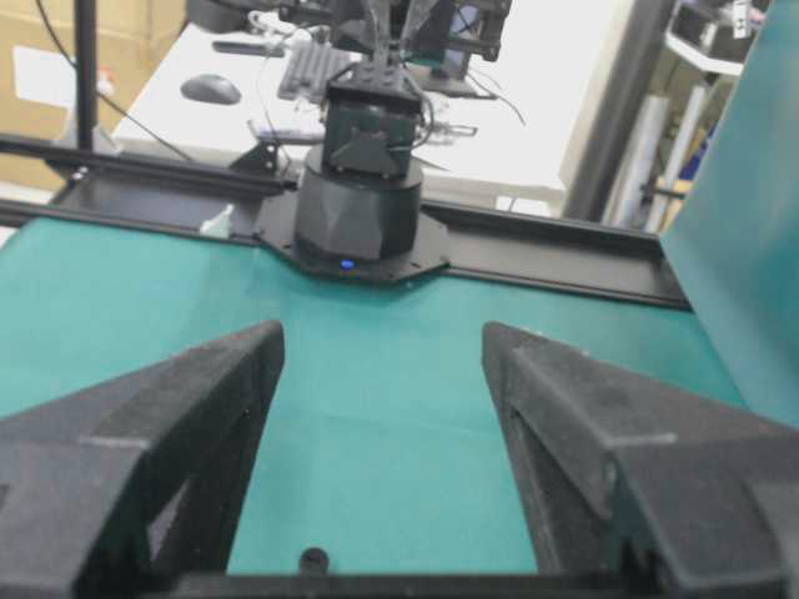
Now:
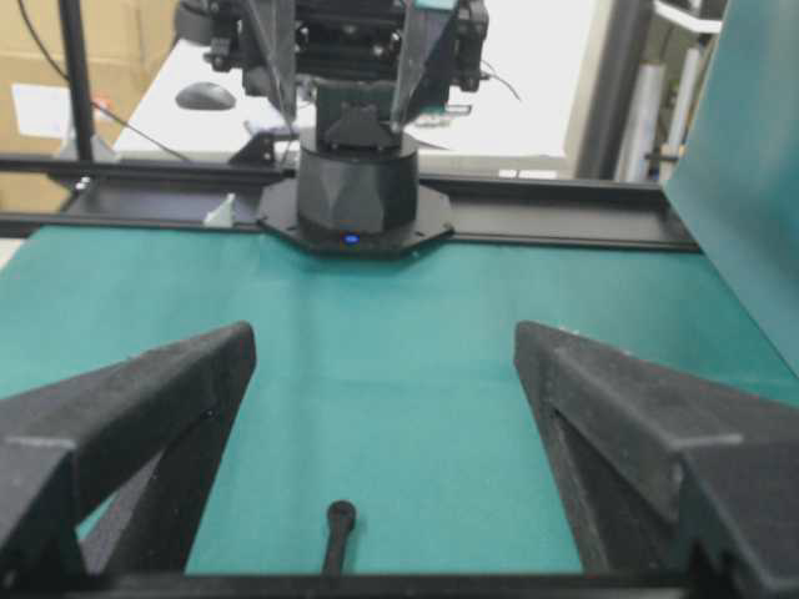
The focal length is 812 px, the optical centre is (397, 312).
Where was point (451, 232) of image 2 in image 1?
[447, 266]
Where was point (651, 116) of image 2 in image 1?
[650, 146]
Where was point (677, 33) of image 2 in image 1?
[684, 67]
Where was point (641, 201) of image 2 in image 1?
[636, 249]
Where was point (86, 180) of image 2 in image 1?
[84, 170]
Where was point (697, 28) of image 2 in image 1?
[705, 66]
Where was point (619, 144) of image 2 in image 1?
[617, 171]
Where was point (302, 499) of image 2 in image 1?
[277, 541]
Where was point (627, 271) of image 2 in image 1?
[616, 323]
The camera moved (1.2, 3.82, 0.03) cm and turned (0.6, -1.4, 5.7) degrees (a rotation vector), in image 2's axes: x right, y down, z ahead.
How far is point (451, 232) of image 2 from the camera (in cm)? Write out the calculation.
In image 1: (447, 266)
Lens distortion: small
With the camera's turn undone = (447, 266) rotated by (-0.6, 1.4, -5.7) degrees = (462, 269)
Disparity in y = 269 − 232 = 37 px
Pixels from centre = 269 − 312 = -43 px
Depth = (focal length × move down − pixels from centre × move ahead) / disparity = (812 × 3.82 − (-43) × 0.03) / 37 = (3101.84 − (-1.29)) / 37 = 3103.13 / 37 = 83.9 cm
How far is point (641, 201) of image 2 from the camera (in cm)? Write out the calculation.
In image 1: (636, 249)
Lens distortion: small
With the camera's turn undone = (636, 249) rotated by (-0.6, 1.4, -5.7) degrees = (650, 233)
Disparity in y = 233 − 201 = 32 px
Pixels from centre = 233 − 312 = -79 px
Depth = (focal length × move down − pixels from centre × move ahead) / disparity = (812 × 3.82 − (-79) × 0.03) / 32 = (3101.84 − (-2.37)) / 32 = 3104.21 / 32 = 97.0 cm
